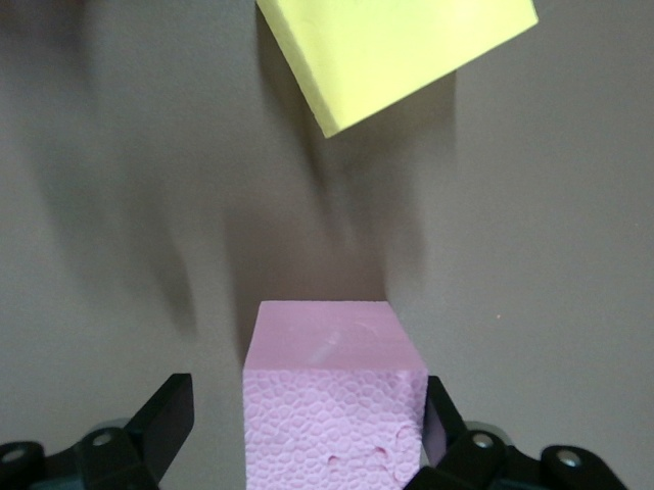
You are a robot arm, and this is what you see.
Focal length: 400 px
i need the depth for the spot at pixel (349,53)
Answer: 105 mm.
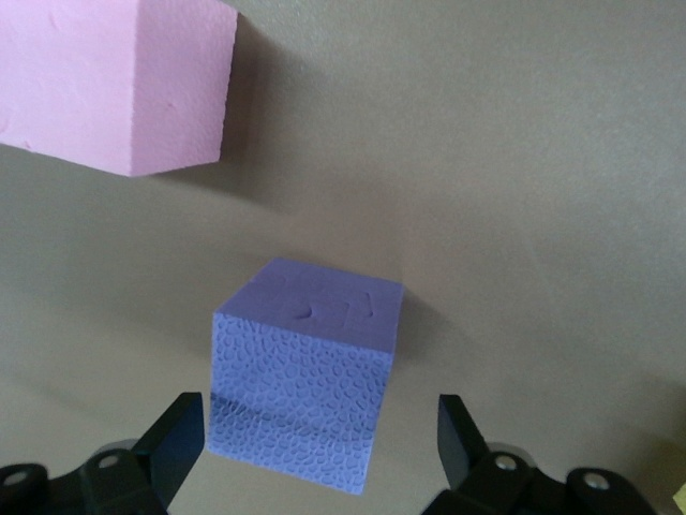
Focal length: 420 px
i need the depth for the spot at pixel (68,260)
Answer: 213 mm.
